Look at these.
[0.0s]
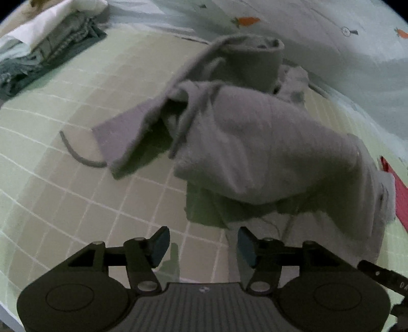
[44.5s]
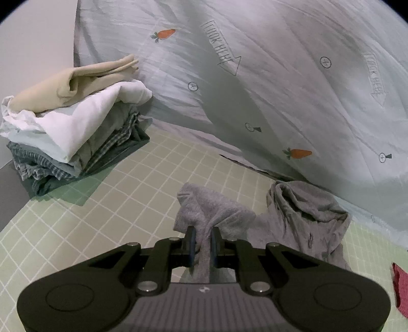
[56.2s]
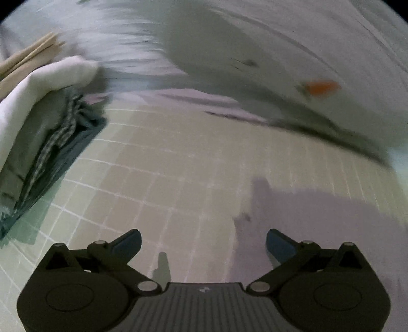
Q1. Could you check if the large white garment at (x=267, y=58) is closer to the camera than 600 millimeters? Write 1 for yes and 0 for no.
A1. 1

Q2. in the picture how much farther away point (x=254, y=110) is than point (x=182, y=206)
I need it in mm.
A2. 119 millimeters

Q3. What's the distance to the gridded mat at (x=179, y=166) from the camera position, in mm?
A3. 269 millimeters

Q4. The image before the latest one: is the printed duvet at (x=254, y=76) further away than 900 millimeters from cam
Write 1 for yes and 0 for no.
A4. 0

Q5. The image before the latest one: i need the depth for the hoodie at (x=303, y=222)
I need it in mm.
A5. 372 millimeters

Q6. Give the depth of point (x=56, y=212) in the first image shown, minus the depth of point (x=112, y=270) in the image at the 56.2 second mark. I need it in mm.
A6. 104 millimeters

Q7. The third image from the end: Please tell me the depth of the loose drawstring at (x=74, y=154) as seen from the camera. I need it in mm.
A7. 209 millimeters

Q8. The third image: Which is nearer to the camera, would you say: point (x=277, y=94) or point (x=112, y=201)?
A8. point (x=112, y=201)

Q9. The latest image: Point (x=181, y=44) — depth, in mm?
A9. 282 millimeters

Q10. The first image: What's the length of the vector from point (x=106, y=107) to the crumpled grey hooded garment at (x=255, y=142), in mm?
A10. 238 millimeters

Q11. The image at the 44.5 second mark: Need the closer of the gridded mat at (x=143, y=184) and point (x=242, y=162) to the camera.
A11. the gridded mat at (x=143, y=184)

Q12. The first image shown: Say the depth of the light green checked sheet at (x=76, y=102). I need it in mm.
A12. 244 millimeters

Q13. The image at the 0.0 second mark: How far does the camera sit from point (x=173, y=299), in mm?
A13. 53 millimeters

